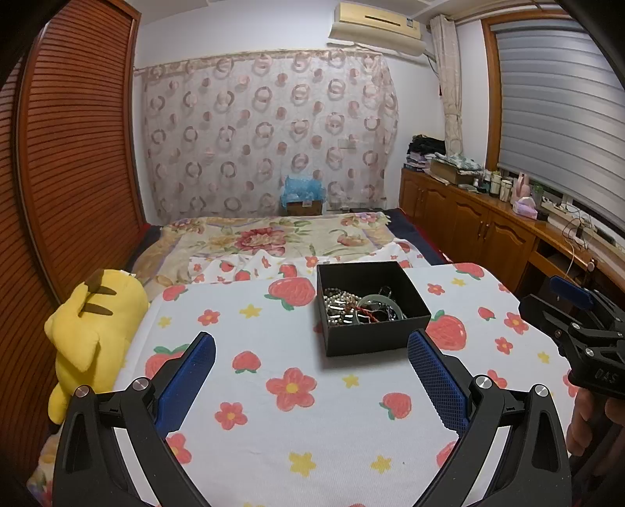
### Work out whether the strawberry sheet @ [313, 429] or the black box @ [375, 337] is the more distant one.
the black box

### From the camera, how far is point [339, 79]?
roughly 161.3 cm

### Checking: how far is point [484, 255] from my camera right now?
roughly 125.7 cm

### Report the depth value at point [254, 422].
roughly 20.4 cm

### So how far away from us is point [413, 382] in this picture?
roughly 24.1 cm

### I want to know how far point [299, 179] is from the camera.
roughly 204.5 cm

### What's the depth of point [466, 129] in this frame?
roughly 156.7 cm

